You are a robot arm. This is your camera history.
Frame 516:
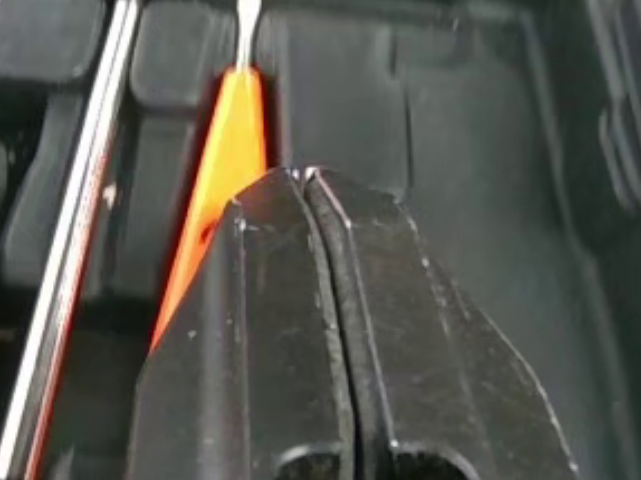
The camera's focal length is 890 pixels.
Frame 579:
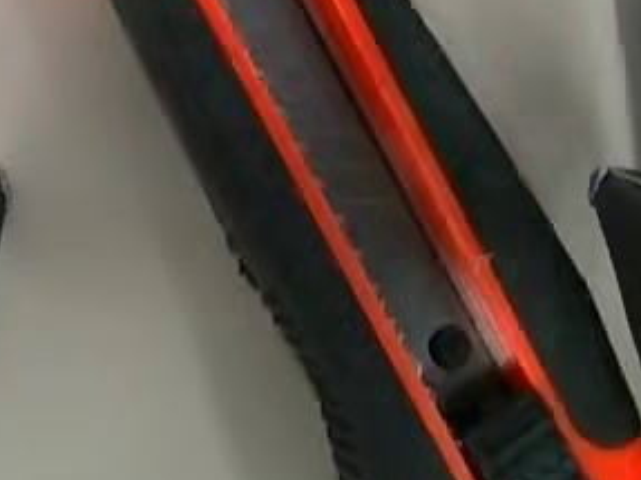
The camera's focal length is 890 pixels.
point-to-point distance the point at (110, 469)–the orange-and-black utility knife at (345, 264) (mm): 39
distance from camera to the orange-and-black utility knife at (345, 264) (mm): 95
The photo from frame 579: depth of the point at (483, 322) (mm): 103
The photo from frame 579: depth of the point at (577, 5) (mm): 116
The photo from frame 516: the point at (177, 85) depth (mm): 131
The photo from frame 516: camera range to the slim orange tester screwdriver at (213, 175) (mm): 126
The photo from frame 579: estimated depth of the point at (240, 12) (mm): 97
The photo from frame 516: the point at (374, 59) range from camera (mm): 139
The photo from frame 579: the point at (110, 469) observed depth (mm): 106
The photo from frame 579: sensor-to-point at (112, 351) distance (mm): 105
